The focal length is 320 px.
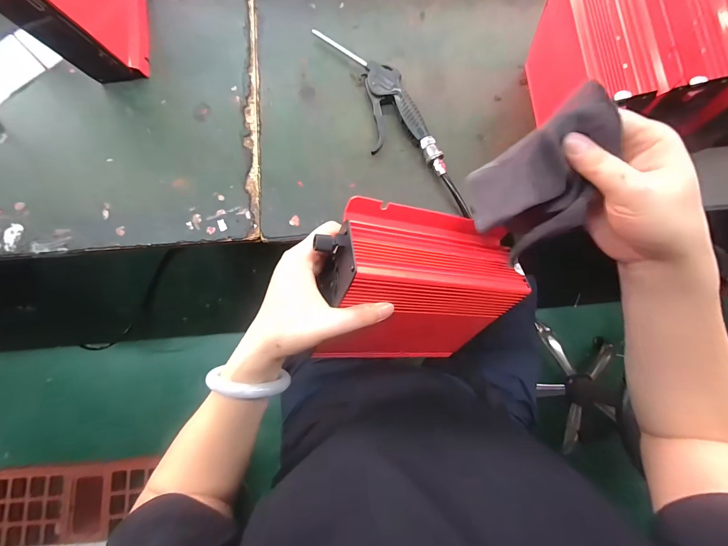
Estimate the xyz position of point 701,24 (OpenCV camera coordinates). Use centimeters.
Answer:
(33.9, -25.0, 31.8)

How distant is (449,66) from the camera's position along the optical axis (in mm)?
470

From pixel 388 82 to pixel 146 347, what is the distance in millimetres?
1088

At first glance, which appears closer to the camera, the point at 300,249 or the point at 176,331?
the point at 300,249

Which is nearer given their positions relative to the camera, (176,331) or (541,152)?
(541,152)

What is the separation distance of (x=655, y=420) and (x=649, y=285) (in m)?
0.143

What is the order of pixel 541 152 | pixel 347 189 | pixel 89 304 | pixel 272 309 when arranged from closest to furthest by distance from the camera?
pixel 541 152 → pixel 272 309 → pixel 347 189 → pixel 89 304

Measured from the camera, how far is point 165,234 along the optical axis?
16.31 inches

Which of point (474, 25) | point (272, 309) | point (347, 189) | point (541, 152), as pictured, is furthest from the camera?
point (474, 25)

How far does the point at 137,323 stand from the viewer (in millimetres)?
1054

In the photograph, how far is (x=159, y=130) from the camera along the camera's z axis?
43.5 centimetres

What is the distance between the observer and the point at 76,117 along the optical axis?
0.435m

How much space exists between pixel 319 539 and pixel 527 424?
1.540 feet

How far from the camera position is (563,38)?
1.144ft

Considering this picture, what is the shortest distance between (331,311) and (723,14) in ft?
1.566

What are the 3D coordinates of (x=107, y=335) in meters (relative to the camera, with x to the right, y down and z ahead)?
(-0.867, 0.210, 1.072)

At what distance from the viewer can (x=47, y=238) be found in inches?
15.97

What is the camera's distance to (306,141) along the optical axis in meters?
0.441

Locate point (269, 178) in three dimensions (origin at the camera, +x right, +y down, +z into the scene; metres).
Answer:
(-0.129, -0.130, 0.432)

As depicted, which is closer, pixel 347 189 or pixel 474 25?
pixel 347 189

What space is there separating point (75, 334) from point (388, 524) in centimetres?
126.0

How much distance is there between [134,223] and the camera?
417mm

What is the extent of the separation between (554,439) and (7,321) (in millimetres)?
1636
